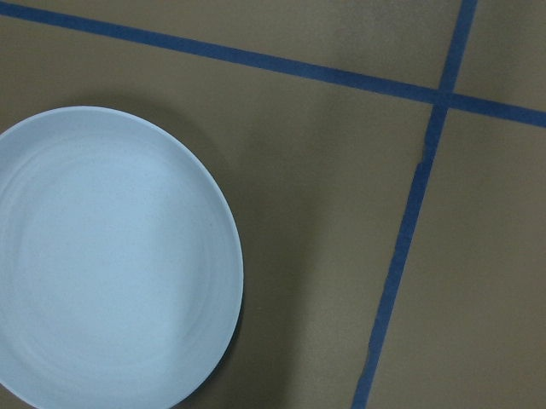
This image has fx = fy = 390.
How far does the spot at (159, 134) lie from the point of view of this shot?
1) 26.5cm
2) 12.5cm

1

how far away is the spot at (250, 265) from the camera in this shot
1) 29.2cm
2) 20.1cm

1

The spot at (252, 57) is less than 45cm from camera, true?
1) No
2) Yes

2

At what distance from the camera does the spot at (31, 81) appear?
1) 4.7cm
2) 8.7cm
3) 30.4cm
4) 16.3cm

3

